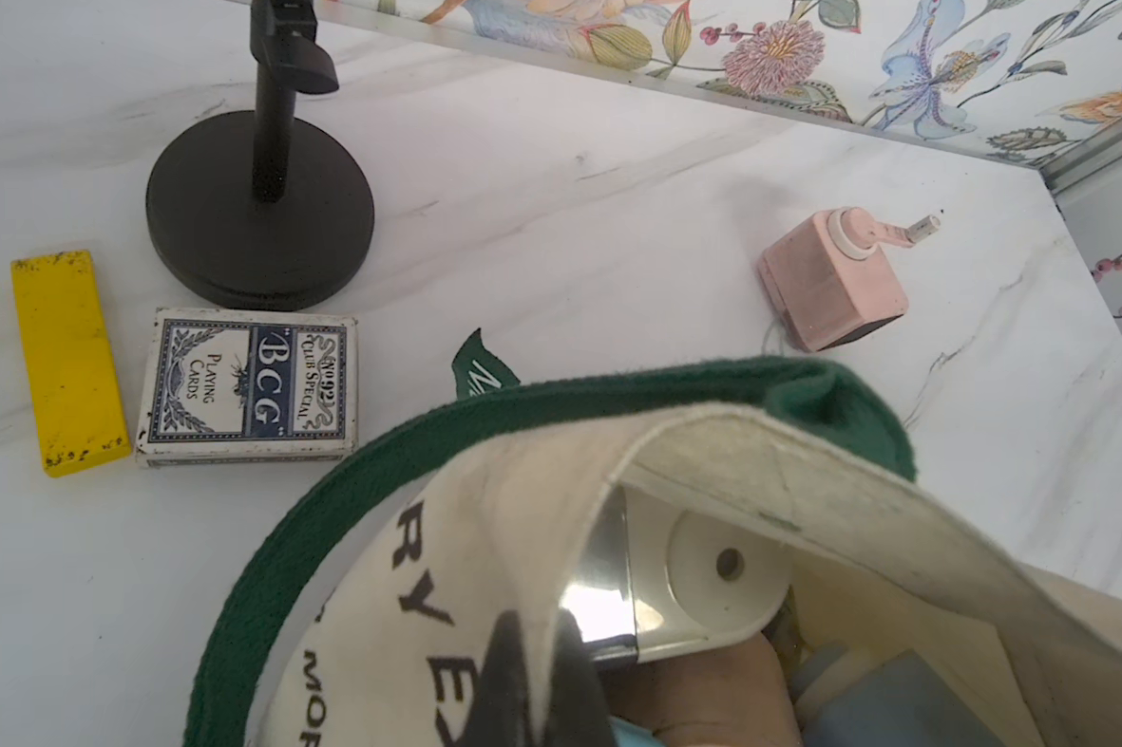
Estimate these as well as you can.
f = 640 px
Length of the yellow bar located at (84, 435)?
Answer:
3.6 inches.
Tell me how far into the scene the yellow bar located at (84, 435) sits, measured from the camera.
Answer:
10.4 inches.
